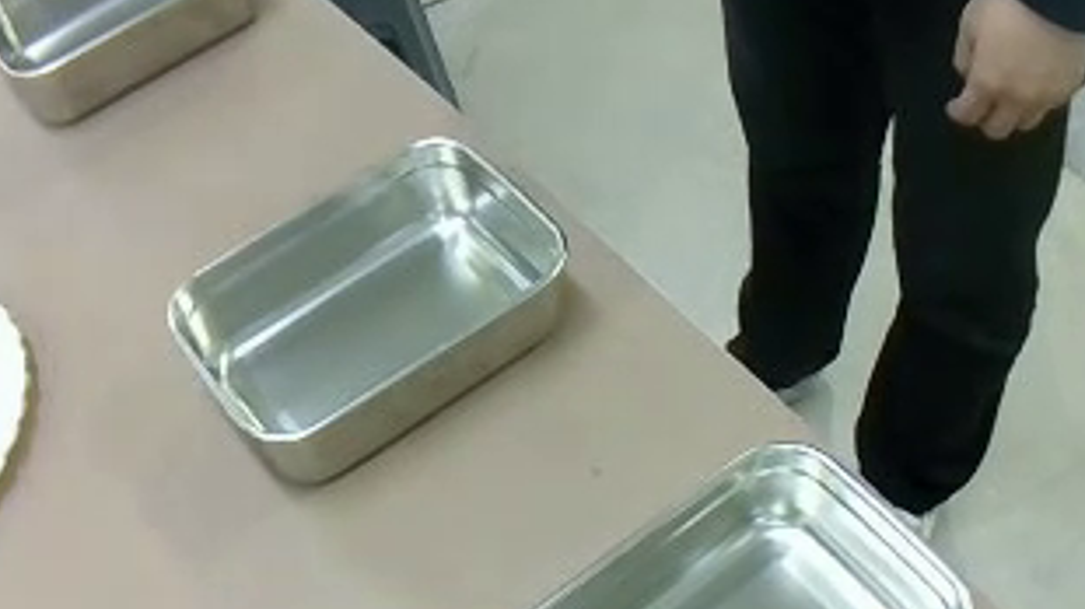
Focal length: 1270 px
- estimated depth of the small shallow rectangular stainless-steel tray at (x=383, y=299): 67.5 centimetres
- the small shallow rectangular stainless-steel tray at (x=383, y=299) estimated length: 19.1 centimetres
